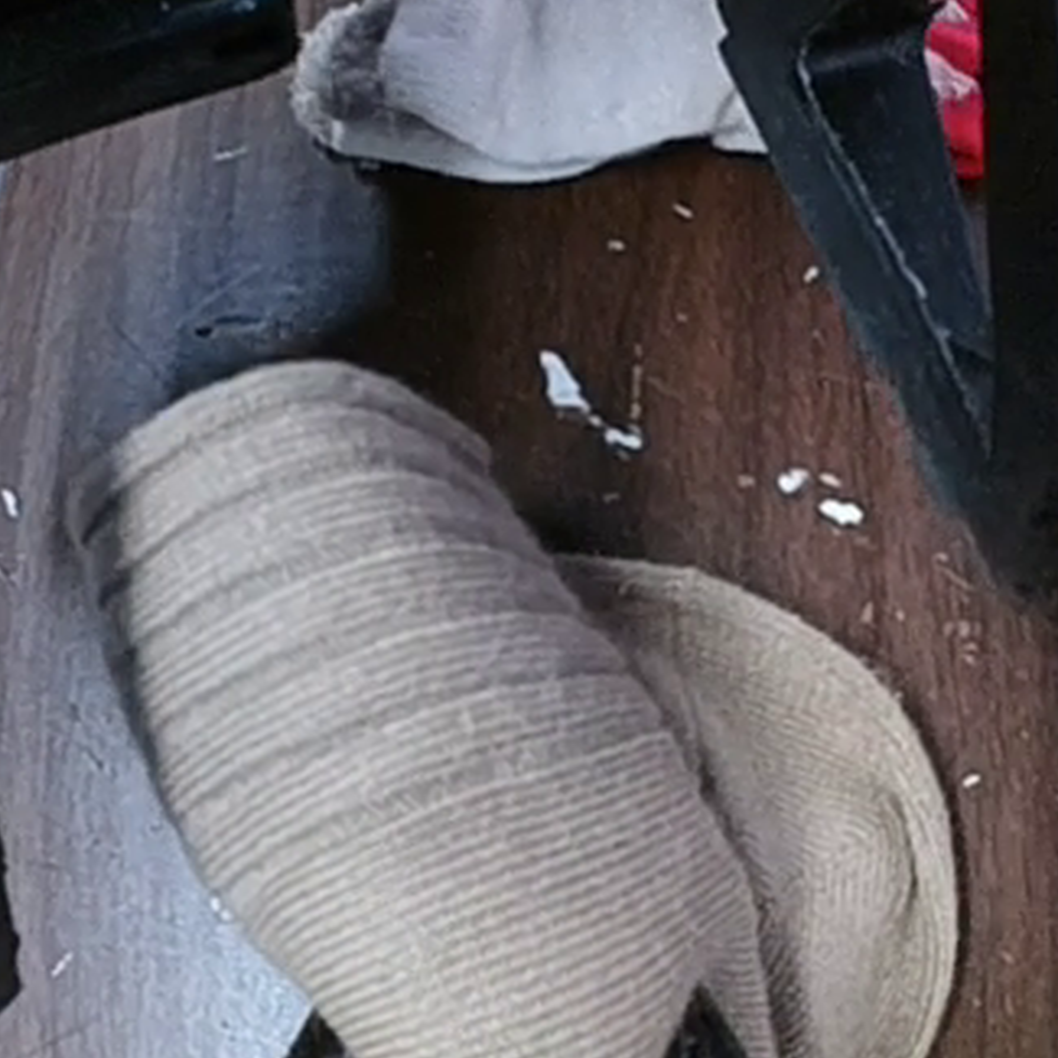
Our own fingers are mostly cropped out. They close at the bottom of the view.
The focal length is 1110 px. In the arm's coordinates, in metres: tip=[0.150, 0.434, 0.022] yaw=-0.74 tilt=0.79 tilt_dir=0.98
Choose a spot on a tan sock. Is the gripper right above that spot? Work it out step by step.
Tan sock: pixel (424, 773)
Where the gripper would land: (519, 1030)
Error right in the picture ≈ -0.001 m
Error up in the picture ≈ 0.022 m
Picture right, in the arm's axes = (cos(yaw), sin(yaw)) = (cos(-0.74), sin(-0.74)) = (0.738, -0.674)
Picture up, in the arm's axes = (-sin(yaw), cos(yaw)) = (0.674, 0.738)
Move = error right * picture right + error up * picture up = -0.001 * (0.738, -0.674) + 0.022 * (0.674, 0.738) = (0.014, 0.017) m
Target = tip + move = (0.150, 0.434) + (0.014, 0.017) = (0.164, 0.451) m
Distance to move = sqrt(0.014^2 + 0.017^2) = 0.022 m
Lined up (within 0.02 m)? 0.022 >= 0.02, so no
